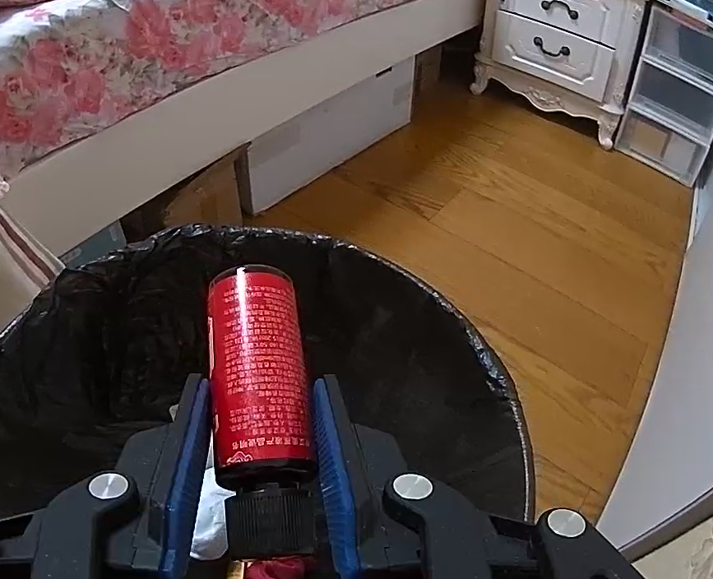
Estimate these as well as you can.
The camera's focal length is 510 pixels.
camera distance the point at (131, 302) minus the point at (369, 558): 20.3 centimeters
camera distance the point at (550, 169) minus the point at (186, 212): 43.9 centimeters
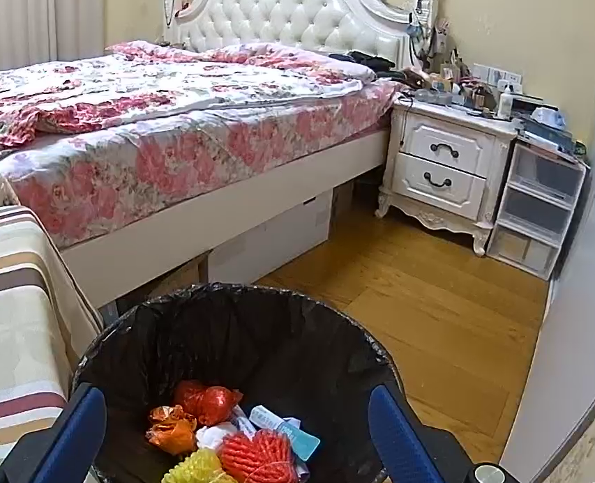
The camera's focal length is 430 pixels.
camera distance the point at (244, 22) minus the point at (187, 201): 136.1 centimeters
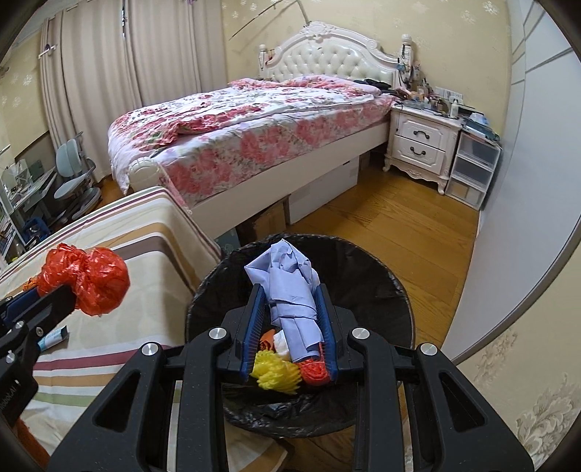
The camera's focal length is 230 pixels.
camera distance the point at (208, 172) minus the point at (332, 344): 59.0 centimeters
